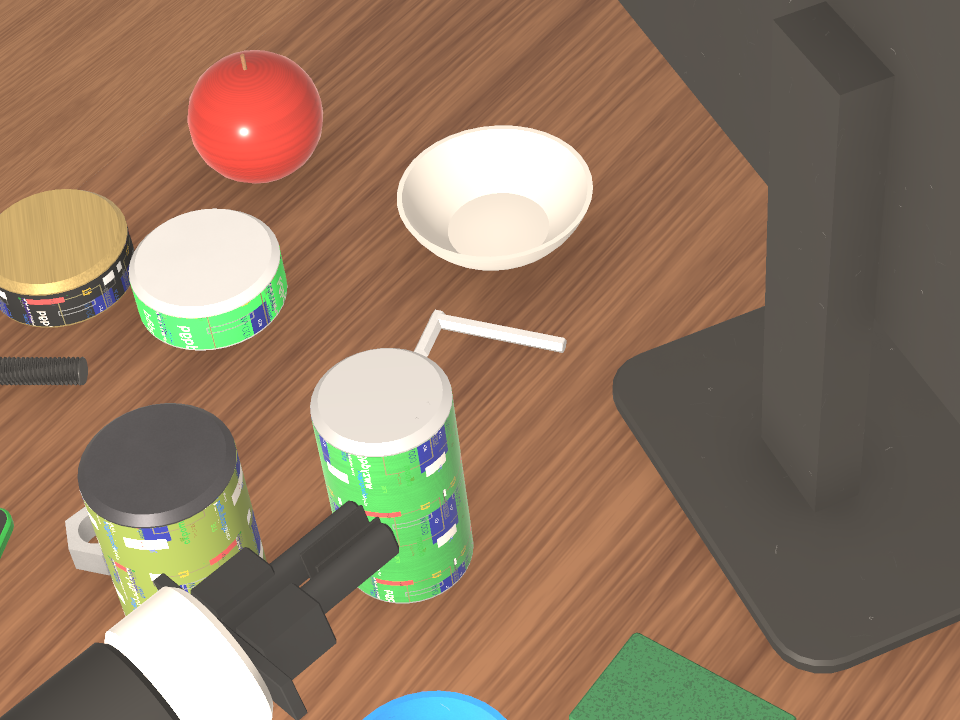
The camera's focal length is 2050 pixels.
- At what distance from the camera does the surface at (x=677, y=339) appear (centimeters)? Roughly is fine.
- about 110 cm
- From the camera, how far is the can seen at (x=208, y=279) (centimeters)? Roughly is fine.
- about 113 cm
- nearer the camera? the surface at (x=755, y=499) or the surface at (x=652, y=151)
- the surface at (x=755, y=499)
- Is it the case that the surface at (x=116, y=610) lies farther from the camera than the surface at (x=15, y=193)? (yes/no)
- no
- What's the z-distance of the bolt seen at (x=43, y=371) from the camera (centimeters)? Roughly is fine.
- about 112 cm
